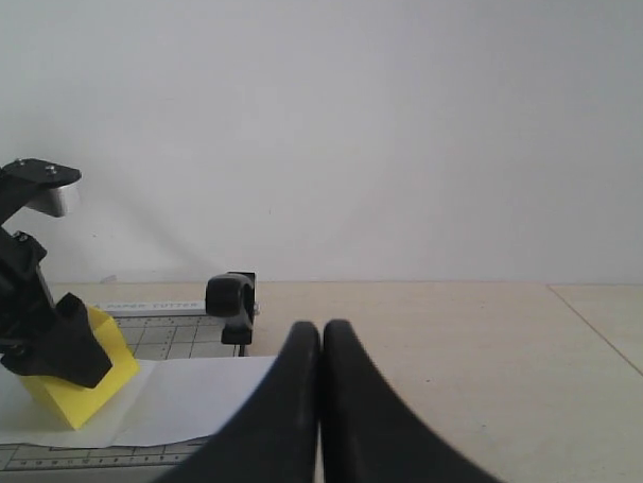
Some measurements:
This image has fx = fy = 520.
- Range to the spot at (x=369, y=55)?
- 59.3 cm
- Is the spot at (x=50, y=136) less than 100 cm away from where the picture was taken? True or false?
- true
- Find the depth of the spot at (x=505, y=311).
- 66.1 cm
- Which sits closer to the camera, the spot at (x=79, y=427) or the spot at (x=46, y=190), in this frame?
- the spot at (x=46, y=190)
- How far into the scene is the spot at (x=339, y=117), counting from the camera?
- 62.3 cm
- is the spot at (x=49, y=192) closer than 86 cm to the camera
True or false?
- true
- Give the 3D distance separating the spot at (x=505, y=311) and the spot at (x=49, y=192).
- 52.8 cm
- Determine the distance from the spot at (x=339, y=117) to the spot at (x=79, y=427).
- 41.4 cm
